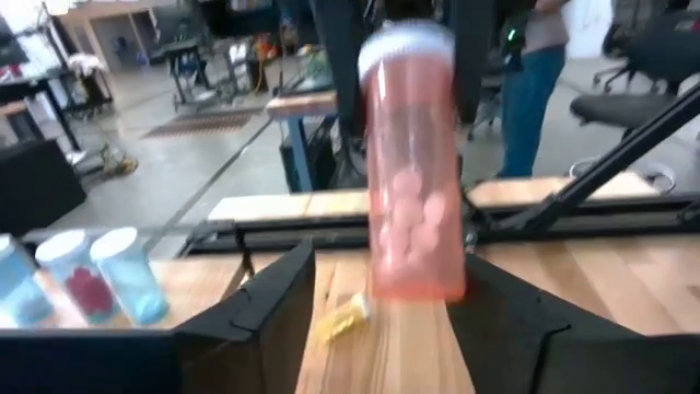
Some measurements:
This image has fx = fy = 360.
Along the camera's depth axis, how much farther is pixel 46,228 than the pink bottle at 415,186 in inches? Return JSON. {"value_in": 98.8}
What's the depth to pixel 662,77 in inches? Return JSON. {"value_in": 68.9}
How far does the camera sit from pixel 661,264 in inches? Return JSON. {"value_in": 16.2}
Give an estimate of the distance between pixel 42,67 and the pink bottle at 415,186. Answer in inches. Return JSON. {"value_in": 182.5}
